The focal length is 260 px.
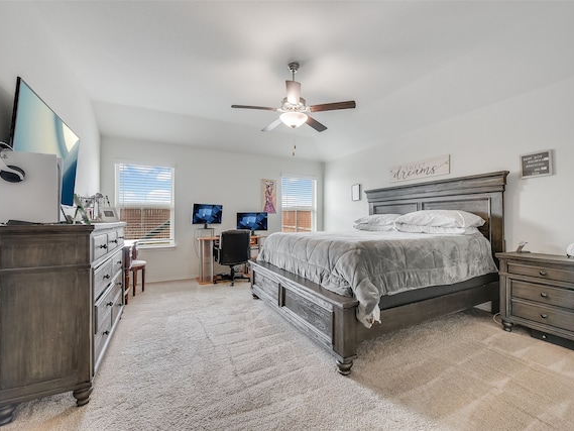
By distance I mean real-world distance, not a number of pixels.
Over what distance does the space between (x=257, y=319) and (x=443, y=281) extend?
1.99m

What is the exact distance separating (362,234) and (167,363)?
2484 millimetres

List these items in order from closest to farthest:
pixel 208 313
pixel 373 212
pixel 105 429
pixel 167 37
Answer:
pixel 105 429
pixel 167 37
pixel 208 313
pixel 373 212

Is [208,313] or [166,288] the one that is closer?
[208,313]

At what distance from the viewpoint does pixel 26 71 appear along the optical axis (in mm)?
2045

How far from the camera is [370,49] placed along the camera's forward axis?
266 centimetres

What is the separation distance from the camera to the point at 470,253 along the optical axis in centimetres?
279

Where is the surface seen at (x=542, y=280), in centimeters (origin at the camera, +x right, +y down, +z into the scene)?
(240, 61, 238)

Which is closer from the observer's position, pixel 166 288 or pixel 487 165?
pixel 487 165

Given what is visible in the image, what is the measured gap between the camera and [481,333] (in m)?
2.57

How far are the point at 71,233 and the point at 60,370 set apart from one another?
0.81 meters

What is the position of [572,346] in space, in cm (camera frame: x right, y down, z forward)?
(253, 116, 224)

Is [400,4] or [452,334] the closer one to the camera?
[400,4]

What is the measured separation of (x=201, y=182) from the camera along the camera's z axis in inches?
207

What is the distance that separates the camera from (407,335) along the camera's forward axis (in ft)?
8.31

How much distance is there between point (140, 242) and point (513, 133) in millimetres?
5793

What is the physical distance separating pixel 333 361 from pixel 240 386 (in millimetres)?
746

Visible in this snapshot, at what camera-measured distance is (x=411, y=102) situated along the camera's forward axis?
3720 millimetres

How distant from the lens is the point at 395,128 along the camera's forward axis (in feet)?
14.2

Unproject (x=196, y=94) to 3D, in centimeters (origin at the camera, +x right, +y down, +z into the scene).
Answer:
(-127, -171, 375)

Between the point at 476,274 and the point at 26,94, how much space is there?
4.21 m

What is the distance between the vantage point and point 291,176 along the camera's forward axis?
618 centimetres

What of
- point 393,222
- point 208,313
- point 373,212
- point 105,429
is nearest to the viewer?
point 105,429
